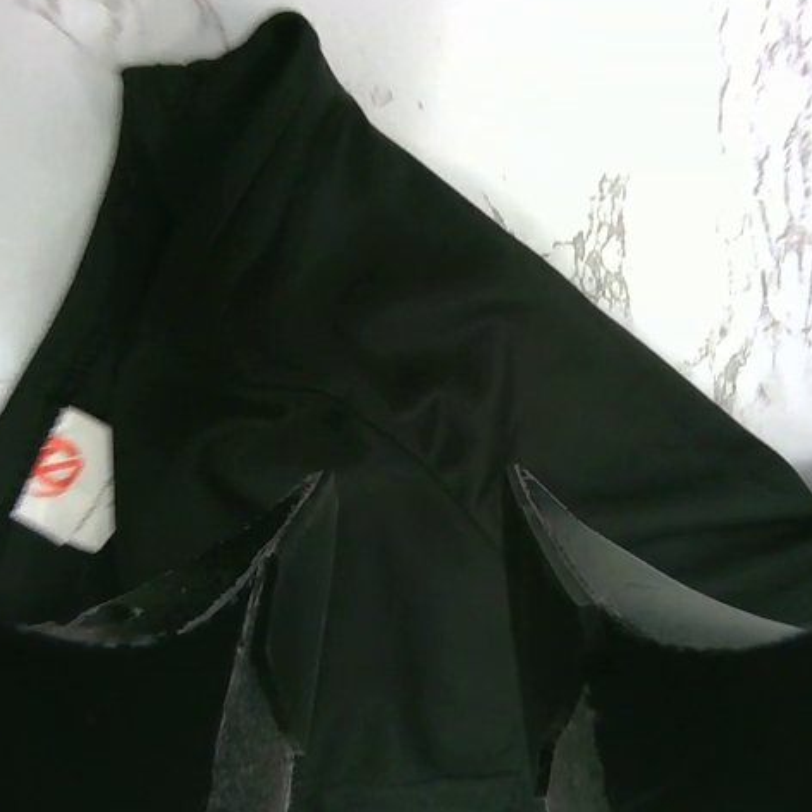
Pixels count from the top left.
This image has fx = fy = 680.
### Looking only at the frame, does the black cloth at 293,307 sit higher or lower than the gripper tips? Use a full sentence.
In the frame, the black cloth at 293,307 appears higher than the gripper tips.

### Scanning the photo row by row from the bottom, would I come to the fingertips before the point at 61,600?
No.

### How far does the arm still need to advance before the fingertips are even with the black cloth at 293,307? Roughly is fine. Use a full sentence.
In the pointing direction, the distance still to close between the jaws and the black cloth at 293,307 is 0.06 meters.

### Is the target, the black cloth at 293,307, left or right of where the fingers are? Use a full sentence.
Relative to the gripper, the black cloth at 293,307 is on the left.

